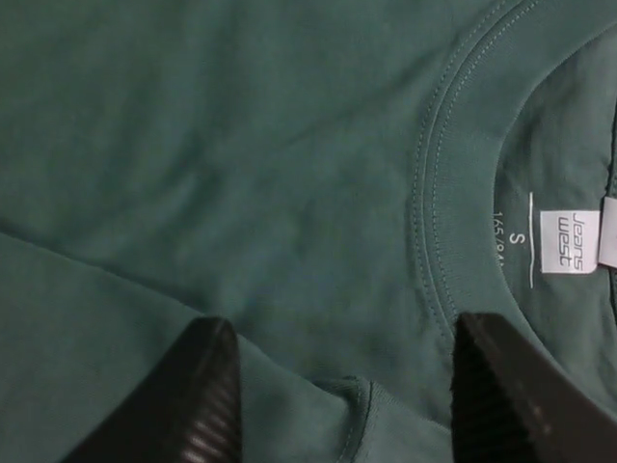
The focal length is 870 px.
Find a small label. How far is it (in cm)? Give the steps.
Location: (566, 226)
Edge pixels: (569, 210), (569, 273)
Apparent size = 273 − 210 = 63 px
True size ≈ 2.0 cm
Distance from the camera = focal length × true size ÷ apparent size = 870 × 2.0 ÷ 63 = 27.6 cm
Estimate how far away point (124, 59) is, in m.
0.278
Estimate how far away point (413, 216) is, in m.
0.280
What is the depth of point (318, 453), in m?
0.266
